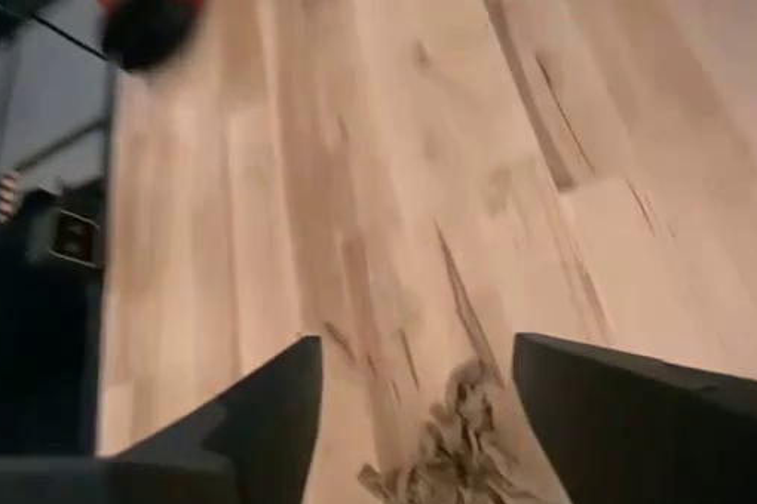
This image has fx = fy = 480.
[INFO] end effector advance needed to reach the brown shred wad @ (x=451, y=460): 100 millimetres.
[INFO] end effector line-up move for the brown shred wad @ (x=451, y=460): 31 millimetres right, 122 millimetres down.
